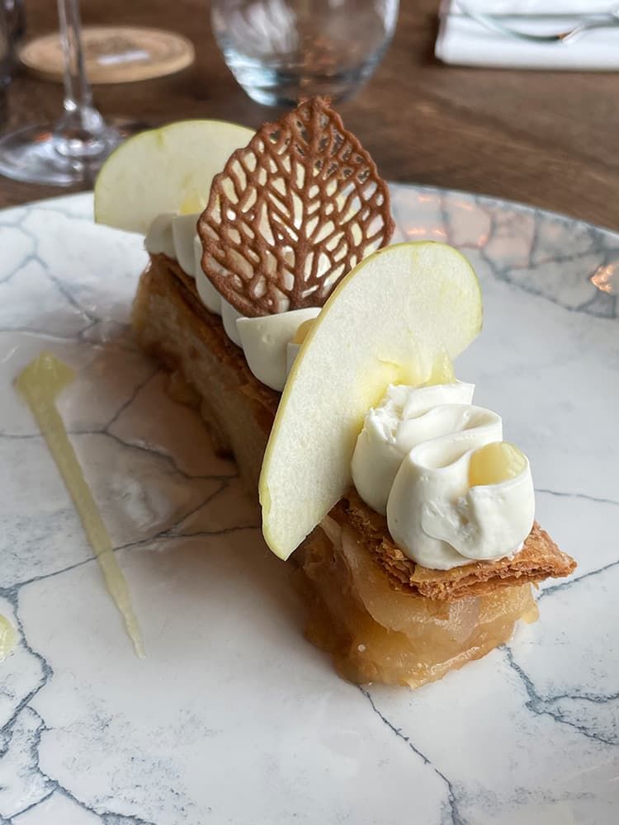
> Give an estimate of the overall length of the thin apple slice at (358, 374). Roughly is fine. Answer in a sentence.
It's about 66 millimeters long.
> the brown tuile garnish at (292, 213), width
Roughly is fine. Tell me briefly.
Somewhere near 45 millimeters.
> Verify: width of the piped cream swirl at (444, 477) > 60 millimeters?
No.
> What's the z-distance of the brown tuile garnish at (292, 213) from the camera? Roughly is fine. Tell me briefly.
Close to 349 millimeters.
